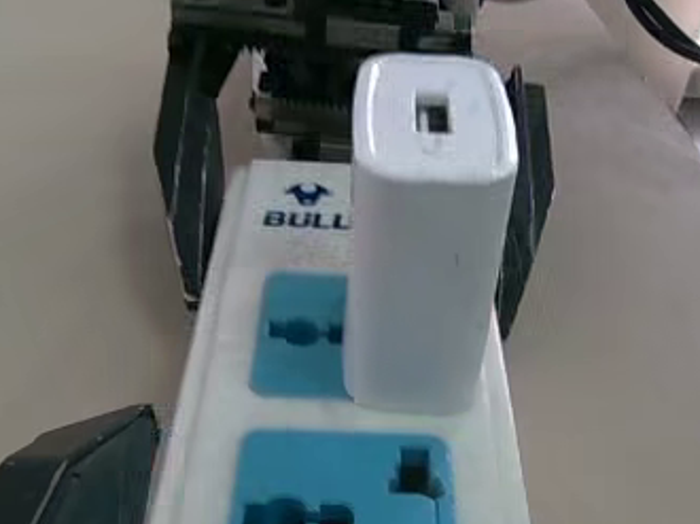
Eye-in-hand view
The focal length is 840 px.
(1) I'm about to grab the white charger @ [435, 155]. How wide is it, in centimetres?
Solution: 2.0 cm
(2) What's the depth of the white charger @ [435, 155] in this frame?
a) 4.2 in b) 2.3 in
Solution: a
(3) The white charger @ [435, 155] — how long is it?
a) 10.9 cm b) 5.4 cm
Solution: b
